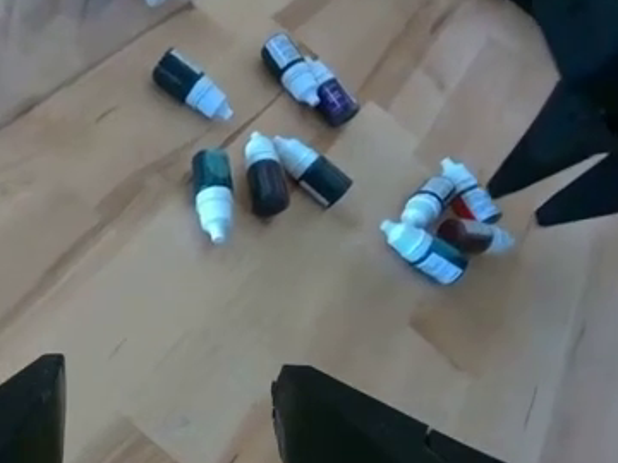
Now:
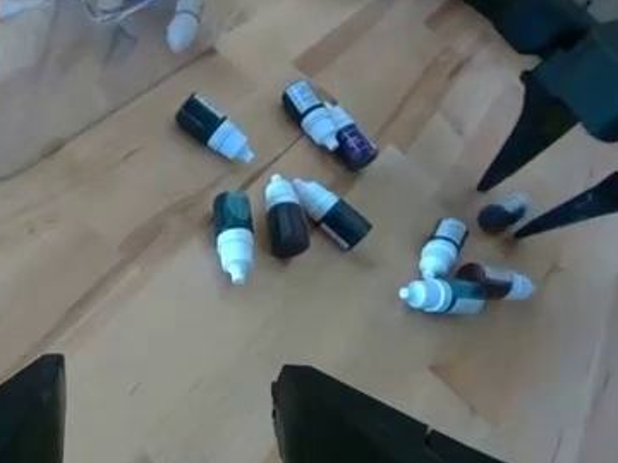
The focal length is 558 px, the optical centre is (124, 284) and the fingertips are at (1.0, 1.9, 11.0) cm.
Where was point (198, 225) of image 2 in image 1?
[177, 184]
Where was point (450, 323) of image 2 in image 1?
[431, 279]
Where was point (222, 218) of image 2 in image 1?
[201, 177]
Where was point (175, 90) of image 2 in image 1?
[152, 45]
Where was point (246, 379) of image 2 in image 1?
[228, 337]
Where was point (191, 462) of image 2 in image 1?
[173, 422]
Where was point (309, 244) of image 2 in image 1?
[289, 202]
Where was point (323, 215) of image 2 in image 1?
[303, 172]
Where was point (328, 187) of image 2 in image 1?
[308, 144]
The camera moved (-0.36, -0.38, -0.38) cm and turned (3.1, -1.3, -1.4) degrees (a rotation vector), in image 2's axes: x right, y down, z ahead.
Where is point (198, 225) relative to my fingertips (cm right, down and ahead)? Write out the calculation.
Match in image 1: (177, 184)
Lens distortion: small
With the camera's turn undone = (177, 184) rotated by (-3.1, 1.3, 1.4) degrees = (191, 216)
Parallax in y = 216 − 225 = -9 px, too small to triangulate
Depth by eye ≈ 28.3 cm
Right of the camera = (x − centre x) × depth / focal length = (198 − 124) × 28.3 / 558 = 3.8 cm
Down from the camera = (y − centre y) × depth / focal length = (225 − 284) × 28.3 / 558 = -3.0 cm
Offset = (right, down, depth) − fingertips = (3.8, -3.0, 28.3) − (1.0, 1.9, 11.0) = (2.8, -4.9, 17.3) cm
Is that point where the fingertips would close? no
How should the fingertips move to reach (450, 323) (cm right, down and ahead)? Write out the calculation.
Match in image 1: (431, 279)
Lens distortion: small
With the camera's turn undone = (431, 279) rotated by (-3.1, 1.3, 1.4) degrees = (448, 317)
Parallax in y = 317 − 323 = -6 px, too small to triangulate
Depth by eye ≈ 30.5 cm
Right of the camera ≈ 18.0 cm
Down from the camera ≈ 2.1 cm
Offset = (right, down, depth) − fingertips = (18.0, 2.1, 30.5) − (1.0, 1.9, 11.0) = (17.0, 0.2, 19.5) cm
Is that point where the fingertips would close? no
